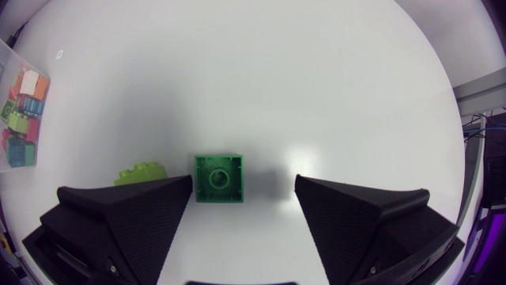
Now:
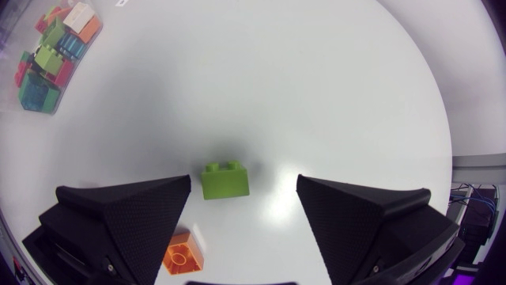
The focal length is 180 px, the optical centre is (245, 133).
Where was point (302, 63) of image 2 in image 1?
[201, 40]
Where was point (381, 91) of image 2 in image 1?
[320, 32]
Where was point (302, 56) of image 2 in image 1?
[200, 33]
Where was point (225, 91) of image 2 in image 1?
[131, 99]
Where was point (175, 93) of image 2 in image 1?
[98, 116]
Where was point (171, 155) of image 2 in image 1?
[106, 172]
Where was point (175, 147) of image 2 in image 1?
[106, 164]
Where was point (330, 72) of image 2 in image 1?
[237, 35]
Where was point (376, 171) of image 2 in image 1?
[342, 130]
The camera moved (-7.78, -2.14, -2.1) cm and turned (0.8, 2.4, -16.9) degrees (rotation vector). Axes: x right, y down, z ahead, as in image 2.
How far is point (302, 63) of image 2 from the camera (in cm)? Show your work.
Same point in image 1: (201, 40)
Lens distortion: too large to triangulate
Depth by eye ~ 16.6 cm
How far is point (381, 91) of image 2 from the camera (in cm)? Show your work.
Same point in image 1: (320, 32)
Lens distortion: too large to triangulate
Depth by eye ~ 17.8 cm
